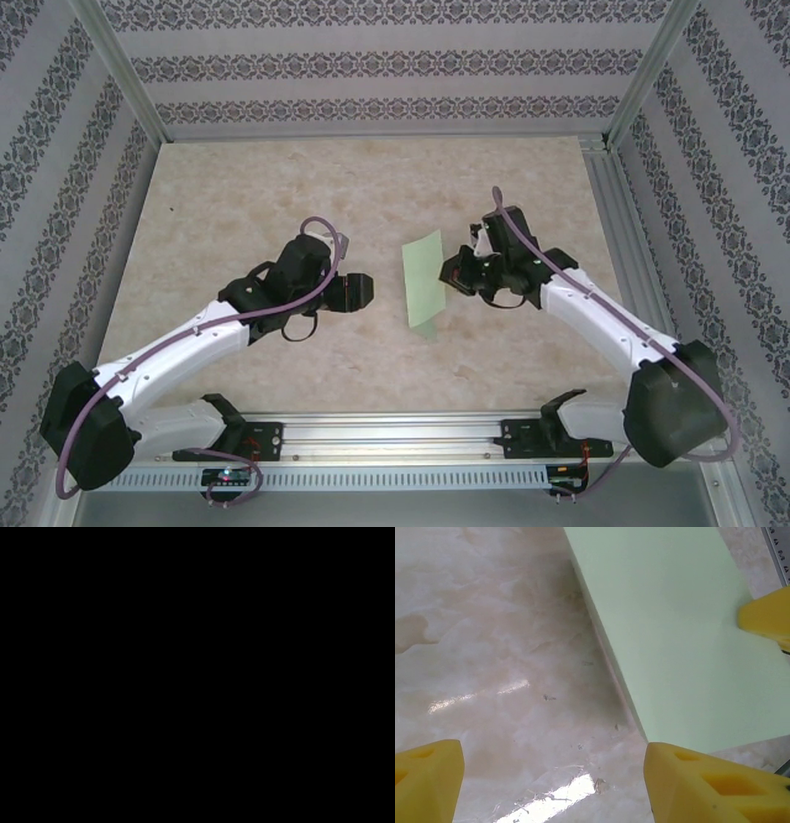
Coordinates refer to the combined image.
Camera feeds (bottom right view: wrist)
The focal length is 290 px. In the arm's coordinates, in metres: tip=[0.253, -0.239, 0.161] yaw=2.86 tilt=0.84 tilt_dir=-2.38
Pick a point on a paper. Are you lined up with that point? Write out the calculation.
Paper: at (666, 611)
Where the gripper would land if lowered straight down: (459, 734)
Gap right in the image ≈ 0.114 m
Gap up in the image ≈ 0.087 m
Image right, in the arm's axes = (cos(yaw), sin(yaw)) = (cos(2.86), sin(2.86)) = (-0.961, 0.278)
Image up, in the arm's axes = (-sin(yaw), cos(yaw)) = (-0.278, -0.961)
Move = gap right × image right + gap up × image up = 0.114 × (-0.961, 0.278) + 0.087 × (-0.278, -0.961) = (-0.134, -0.052) m
Goal = tip + move = (0.253, -0.239) + (-0.134, -0.052) = (0.119, -0.291) m
Length of the move = √((-0.134)² + (-0.052)²) = 0.144 m
Lined up (within 0.02 m)? 0.144 ≥ 0.02, so no
